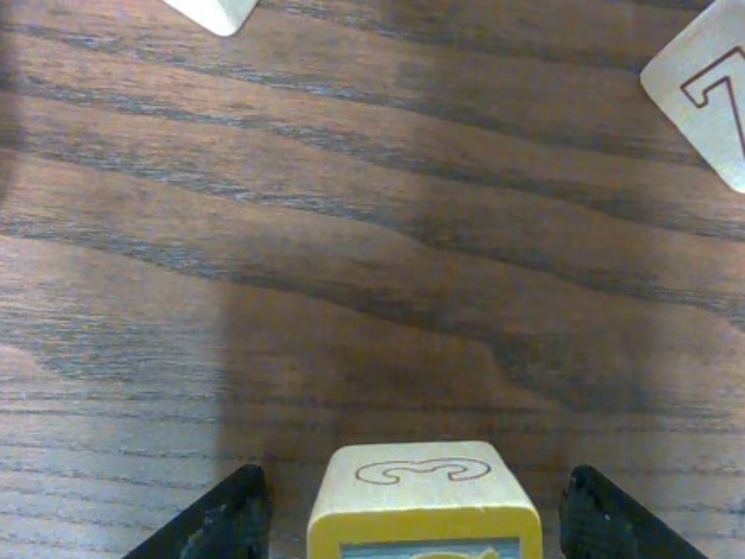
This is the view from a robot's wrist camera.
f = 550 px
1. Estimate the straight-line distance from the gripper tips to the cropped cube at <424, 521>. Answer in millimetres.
about 29 millimeters
